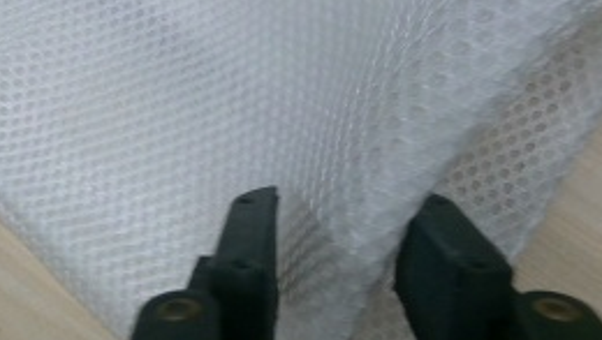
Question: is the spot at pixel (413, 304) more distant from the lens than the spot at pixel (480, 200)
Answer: No

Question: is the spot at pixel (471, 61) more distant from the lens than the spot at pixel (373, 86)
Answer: No

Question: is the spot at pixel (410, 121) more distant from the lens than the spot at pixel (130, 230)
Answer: No

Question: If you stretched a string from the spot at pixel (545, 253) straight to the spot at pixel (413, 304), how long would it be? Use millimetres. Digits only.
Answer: 72

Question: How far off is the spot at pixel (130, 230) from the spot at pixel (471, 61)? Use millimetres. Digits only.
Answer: 101

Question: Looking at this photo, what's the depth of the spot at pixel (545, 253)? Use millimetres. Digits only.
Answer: 139

